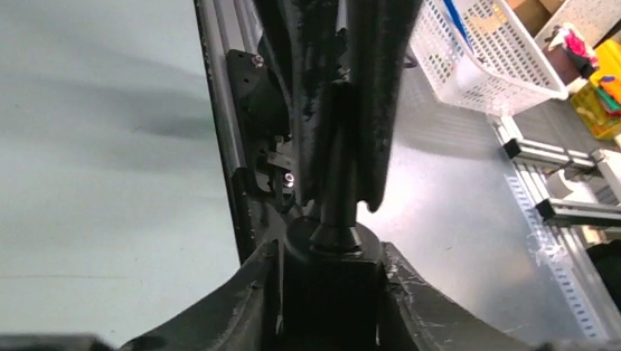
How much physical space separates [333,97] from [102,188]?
0.35 metres

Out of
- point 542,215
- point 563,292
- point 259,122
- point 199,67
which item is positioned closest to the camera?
point 259,122

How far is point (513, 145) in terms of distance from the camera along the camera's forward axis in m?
0.80

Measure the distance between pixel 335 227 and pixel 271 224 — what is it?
355 mm

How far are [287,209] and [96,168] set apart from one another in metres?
0.17

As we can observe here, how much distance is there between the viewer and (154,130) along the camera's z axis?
469 millimetres

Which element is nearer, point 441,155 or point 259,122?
point 259,122

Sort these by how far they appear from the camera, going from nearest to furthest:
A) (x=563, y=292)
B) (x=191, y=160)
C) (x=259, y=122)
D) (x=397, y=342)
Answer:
(x=397, y=342) < (x=191, y=160) < (x=259, y=122) < (x=563, y=292)

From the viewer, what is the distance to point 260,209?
0.47 metres

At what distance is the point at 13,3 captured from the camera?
47.1cm

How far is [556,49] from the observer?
325.6cm

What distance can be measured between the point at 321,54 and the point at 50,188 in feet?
1.15

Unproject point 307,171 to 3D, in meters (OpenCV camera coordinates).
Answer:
(-0.001, -0.001, 0.115)

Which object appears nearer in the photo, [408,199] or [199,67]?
[199,67]

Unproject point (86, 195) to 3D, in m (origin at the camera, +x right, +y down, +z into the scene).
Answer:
(-0.180, 0.016, 0.396)

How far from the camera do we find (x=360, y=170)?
0.12 metres

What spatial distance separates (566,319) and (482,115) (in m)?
0.37

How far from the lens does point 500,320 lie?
1.835 ft

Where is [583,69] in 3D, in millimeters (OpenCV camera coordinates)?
(1920, -743, 3290)

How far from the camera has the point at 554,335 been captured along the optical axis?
1.940 ft

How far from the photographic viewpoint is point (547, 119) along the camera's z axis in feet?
10.38

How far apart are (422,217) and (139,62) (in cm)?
36.9

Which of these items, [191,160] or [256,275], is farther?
[191,160]
